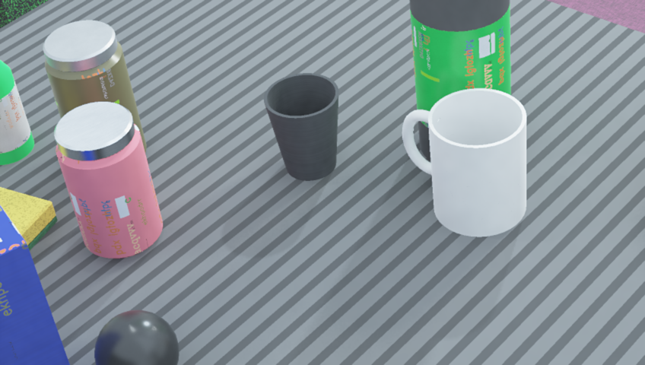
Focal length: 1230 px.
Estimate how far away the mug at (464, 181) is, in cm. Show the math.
Physical size ~ 12.7 cm
Edges: (464, 90), (464, 234)
Size in pixels = 234 - 90 = 144 px
Depth = focal length * physical size / size in pixels = 1230 * 12.7 / 144 = 108.5 cm
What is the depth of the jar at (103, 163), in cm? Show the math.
Physical size ~ 14.1 cm
Edges: (88, 104), (128, 256)
Size in pixels = sqrt((128 - 88)**2 + (256 - 104)**2) = 157 px
Depth = focal length * physical size / size in pixels = 1230 * 14.1 / 157 = 110.5 cm
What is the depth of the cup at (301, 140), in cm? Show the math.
Physical size ~ 10.0 cm
Edges: (301, 73), (301, 179)
Size in pixels = 179 - 73 = 106 px
Depth = focal length * physical size / size in pixels = 1230 * 10.0 / 106 = 116.0 cm
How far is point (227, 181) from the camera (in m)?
1.184
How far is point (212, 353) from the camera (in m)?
1.015
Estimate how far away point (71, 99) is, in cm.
114.2
